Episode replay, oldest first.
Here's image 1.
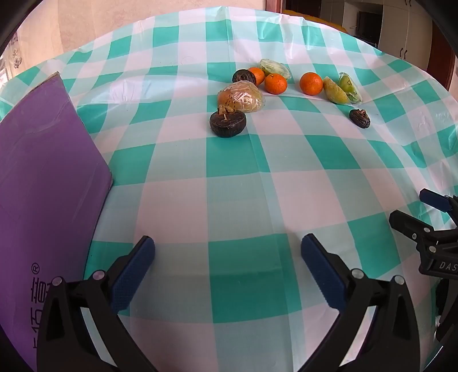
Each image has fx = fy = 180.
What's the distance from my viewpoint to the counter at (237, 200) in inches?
5.4 in

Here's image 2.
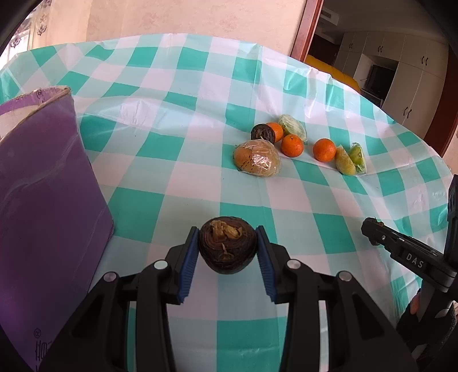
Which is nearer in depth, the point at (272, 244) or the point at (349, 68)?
the point at (272, 244)

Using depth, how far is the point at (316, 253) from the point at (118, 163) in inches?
9.9 in

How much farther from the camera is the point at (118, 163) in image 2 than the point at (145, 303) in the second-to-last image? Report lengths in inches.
4.0 in

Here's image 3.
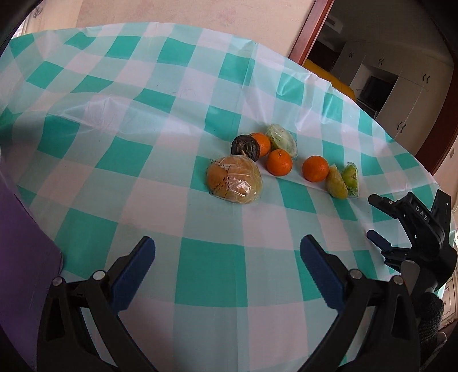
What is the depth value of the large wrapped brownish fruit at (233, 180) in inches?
6.9 in

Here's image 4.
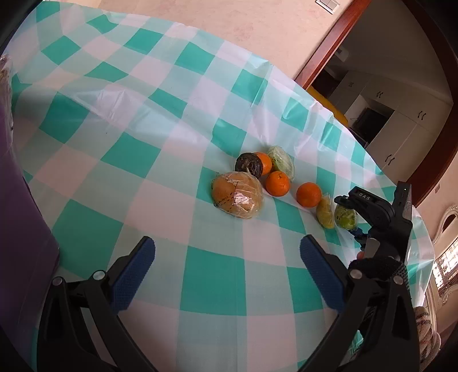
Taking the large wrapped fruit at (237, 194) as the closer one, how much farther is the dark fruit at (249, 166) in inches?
1.9 in

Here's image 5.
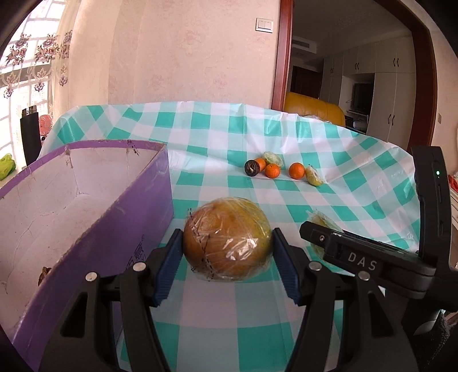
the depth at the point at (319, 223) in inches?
6.3 in

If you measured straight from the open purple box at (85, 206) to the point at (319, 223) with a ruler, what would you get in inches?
15.3 in

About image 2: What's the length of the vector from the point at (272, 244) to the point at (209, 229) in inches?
1.6 in

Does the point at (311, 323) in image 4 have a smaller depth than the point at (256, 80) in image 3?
yes

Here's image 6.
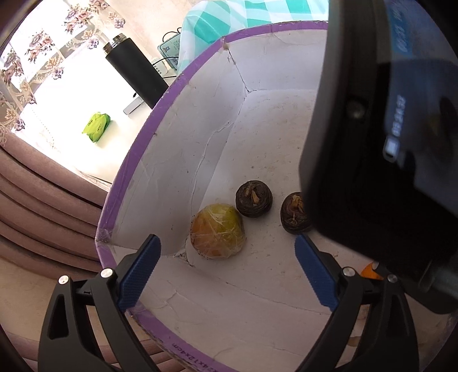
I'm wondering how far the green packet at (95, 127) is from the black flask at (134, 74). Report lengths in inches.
17.7 in

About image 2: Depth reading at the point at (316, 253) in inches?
6.2 in

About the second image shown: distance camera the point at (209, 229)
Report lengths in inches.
4.4 in

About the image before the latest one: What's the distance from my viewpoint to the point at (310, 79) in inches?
135.1 in

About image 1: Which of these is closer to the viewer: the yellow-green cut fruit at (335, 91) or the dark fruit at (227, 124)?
the dark fruit

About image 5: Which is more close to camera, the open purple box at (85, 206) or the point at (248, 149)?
the open purple box at (85, 206)

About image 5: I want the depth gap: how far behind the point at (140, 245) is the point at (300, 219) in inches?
5.6 in

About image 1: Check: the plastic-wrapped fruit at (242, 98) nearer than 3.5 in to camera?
no

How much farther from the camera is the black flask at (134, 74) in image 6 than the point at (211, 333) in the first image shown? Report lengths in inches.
7.3 in

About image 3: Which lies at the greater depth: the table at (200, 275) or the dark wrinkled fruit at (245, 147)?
the dark wrinkled fruit

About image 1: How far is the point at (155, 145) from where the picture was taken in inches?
7.1 in

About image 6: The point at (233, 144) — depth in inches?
9.7 in

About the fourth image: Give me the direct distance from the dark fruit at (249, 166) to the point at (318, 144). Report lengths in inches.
8.5 in

